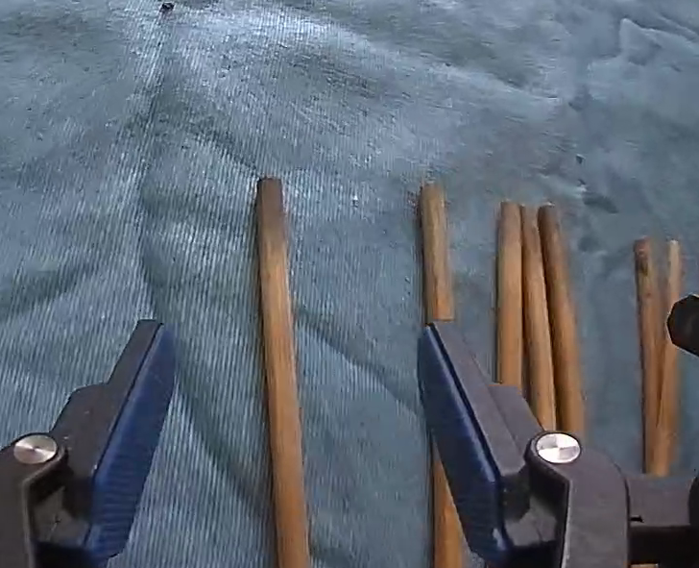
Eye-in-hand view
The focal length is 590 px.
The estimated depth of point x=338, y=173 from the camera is 0.183 metres.
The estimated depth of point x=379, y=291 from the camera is 0.176 metres.
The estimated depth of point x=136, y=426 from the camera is 0.094 metres.
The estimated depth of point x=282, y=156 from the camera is 0.178 metres.
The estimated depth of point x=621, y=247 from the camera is 0.221 metres.
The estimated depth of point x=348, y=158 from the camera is 0.186 metres.
